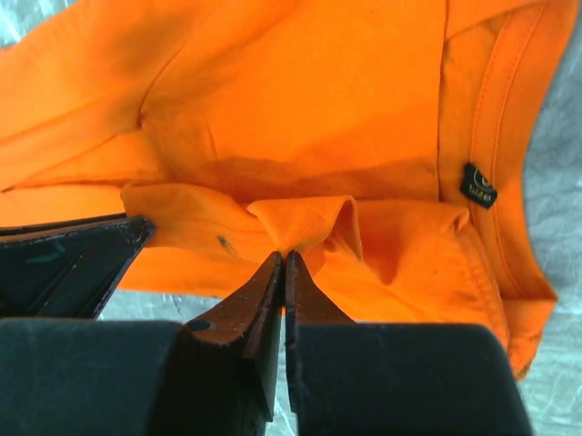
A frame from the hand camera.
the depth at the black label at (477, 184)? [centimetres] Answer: 15.9 centimetres
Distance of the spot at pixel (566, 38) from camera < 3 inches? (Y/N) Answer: N
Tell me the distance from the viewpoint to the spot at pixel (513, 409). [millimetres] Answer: 30 millimetres
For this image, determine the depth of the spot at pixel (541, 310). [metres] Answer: 0.172 metres
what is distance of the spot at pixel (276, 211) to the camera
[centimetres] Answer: 16.3 centimetres
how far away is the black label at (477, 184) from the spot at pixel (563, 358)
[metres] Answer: 0.121 metres
